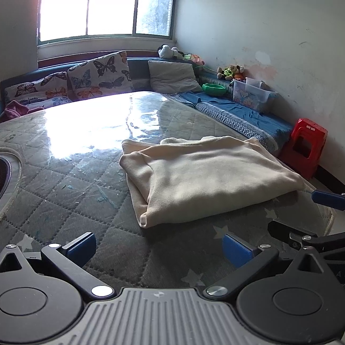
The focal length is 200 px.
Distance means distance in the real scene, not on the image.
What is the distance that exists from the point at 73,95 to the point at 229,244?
73.43 inches

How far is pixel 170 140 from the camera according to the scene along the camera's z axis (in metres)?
0.337

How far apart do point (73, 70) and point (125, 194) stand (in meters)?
1.784

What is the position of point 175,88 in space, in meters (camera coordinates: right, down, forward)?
(0.046, -0.913, 2.025)

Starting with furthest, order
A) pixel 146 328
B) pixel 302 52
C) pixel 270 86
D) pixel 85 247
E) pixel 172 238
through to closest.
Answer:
pixel 270 86 → pixel 302 52 → pixel 172 238 → pixel 85 247 → pixel 146 328

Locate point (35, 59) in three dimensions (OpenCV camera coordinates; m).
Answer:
(-1.288, -1.137, 1.325)

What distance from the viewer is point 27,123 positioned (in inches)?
16.52

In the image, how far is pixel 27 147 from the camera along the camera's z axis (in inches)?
12.62

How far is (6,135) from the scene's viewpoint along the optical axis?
1.186 ft

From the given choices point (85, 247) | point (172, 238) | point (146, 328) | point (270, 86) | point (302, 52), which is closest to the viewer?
point (146, 328)

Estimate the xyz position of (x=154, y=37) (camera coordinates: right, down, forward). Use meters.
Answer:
(-0.249, -2.133, 2.567)

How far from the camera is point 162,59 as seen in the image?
2.123 m

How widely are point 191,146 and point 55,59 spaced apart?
2.223 meters

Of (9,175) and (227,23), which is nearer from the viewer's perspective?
(9,175)

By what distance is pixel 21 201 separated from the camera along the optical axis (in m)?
0.210

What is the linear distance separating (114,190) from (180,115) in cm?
32.3

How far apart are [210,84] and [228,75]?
0.259 metres

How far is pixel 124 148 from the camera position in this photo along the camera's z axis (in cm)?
30.5

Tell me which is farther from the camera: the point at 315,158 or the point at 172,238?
the point at 315,158

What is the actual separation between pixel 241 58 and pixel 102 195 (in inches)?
94.68

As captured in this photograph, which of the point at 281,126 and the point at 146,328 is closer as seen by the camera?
the point at 146,328

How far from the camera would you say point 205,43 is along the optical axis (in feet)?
7.535

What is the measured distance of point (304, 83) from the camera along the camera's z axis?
147.8 cm
